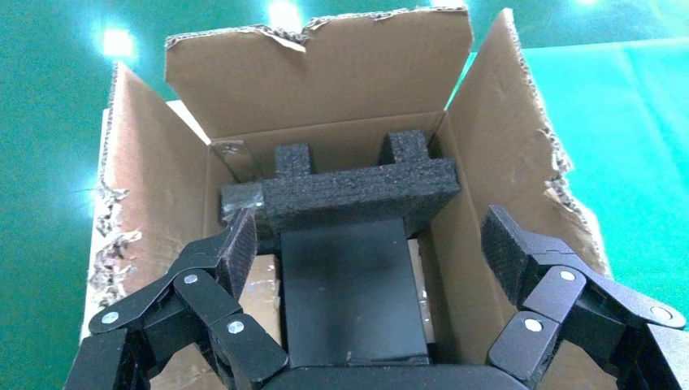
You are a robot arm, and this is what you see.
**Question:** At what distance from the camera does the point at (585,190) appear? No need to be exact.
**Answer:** Roughly 17 in.

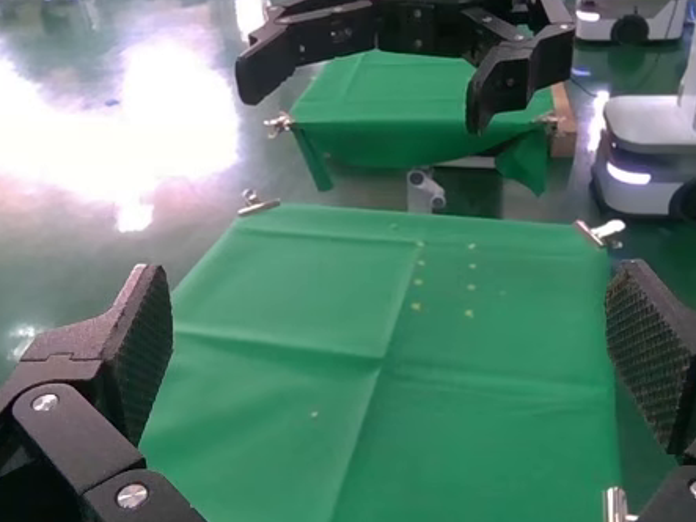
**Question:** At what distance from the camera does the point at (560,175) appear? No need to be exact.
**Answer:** Roughly 94 in.

